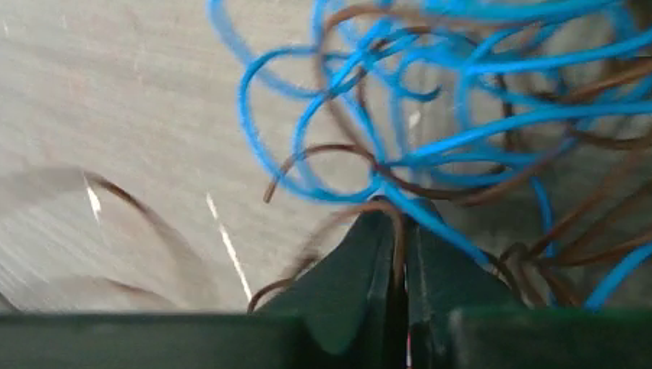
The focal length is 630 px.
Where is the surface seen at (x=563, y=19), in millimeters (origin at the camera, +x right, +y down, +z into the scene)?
(47, -33, 117)

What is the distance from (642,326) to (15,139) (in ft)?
1.268

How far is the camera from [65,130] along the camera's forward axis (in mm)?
317

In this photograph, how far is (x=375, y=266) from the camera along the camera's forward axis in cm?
10.0

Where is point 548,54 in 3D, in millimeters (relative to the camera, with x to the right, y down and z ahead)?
(47, -27, 125)

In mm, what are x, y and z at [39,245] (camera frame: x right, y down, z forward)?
(-153, 32, 366)

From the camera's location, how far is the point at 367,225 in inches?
4.94

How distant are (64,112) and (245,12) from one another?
0.503ft

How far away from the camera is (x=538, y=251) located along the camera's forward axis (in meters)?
0.132

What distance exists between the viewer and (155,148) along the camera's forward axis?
255 mm

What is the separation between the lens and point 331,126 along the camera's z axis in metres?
0.177

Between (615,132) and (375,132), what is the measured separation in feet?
0.212

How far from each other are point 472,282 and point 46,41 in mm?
287

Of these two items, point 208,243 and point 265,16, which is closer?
point 265,16

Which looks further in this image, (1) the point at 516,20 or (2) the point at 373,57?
(2) the point at 373,57

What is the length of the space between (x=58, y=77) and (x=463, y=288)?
0.275 meters

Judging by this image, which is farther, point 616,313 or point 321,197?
point 321,197

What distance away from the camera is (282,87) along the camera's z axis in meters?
0.191

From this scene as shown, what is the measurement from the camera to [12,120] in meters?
0.370

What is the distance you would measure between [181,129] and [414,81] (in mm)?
115

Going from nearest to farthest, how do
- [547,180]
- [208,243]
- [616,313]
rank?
[616,313] < [547,180] < [208,243]

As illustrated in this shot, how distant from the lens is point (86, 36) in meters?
0.286

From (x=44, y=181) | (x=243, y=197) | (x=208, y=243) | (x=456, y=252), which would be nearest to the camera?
(x=456, y=252)
